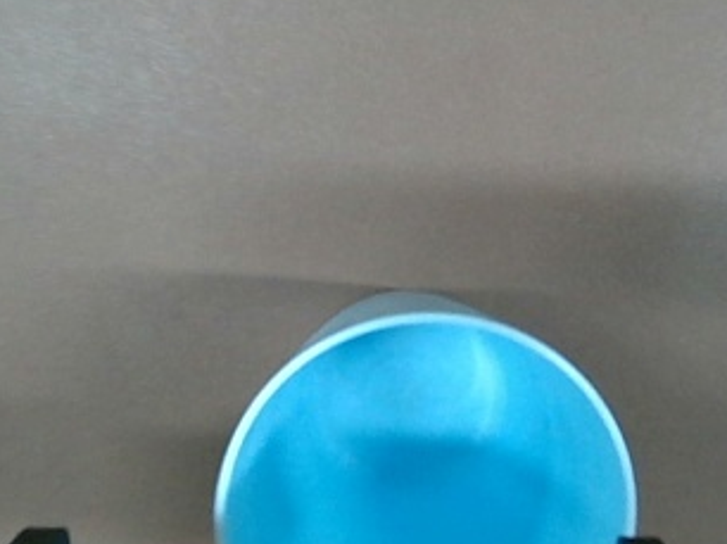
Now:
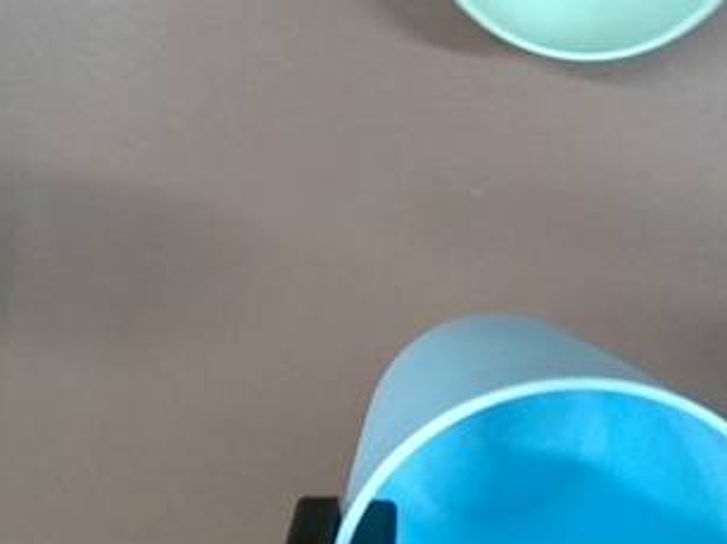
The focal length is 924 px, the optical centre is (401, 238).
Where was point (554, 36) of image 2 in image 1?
out of view
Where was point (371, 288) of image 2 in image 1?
out of view
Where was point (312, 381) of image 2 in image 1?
out of view
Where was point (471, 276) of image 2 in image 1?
out of view
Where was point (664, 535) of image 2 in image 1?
out of view
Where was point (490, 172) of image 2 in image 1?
out of view
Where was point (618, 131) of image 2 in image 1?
out of view
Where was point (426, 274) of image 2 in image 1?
out of view
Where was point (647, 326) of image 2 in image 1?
out of view
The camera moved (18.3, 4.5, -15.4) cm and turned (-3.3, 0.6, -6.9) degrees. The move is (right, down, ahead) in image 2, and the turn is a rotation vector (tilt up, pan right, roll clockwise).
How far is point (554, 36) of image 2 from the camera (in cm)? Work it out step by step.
Same point in image 1: out of view, so can't triangulate
Depth: about 36.8 cm
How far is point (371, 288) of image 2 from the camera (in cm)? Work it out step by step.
Same point in image 1: out of view, so can't triangulate
Depth: about 41.9 cm
